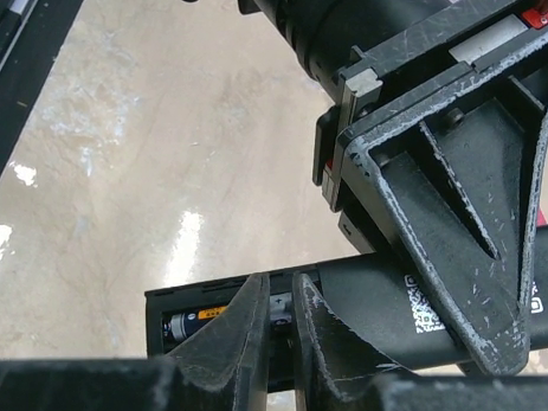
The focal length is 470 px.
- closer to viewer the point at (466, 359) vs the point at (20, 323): The point at (466, 359).
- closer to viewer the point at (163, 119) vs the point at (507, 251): The point at (507, 251).
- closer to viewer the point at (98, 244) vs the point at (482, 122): The point at (482, 122).
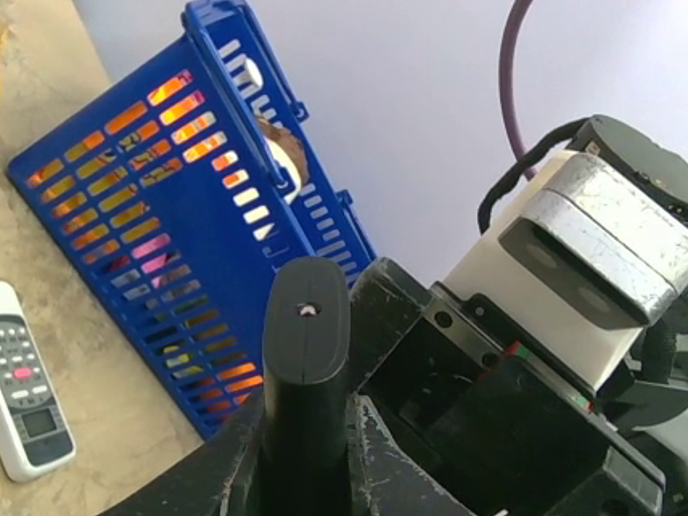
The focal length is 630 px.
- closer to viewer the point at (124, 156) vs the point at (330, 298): The point at (330, 298).
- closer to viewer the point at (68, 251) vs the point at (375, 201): The point at (68, 251).
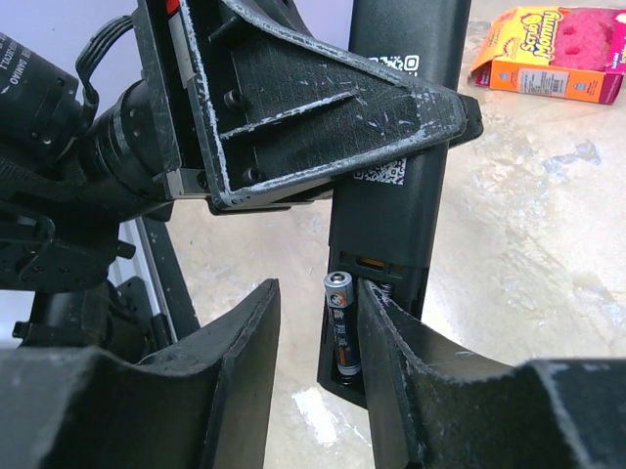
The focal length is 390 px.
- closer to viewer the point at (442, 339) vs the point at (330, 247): The point at (442, 339).
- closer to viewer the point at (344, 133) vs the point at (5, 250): The point at (344, 133).
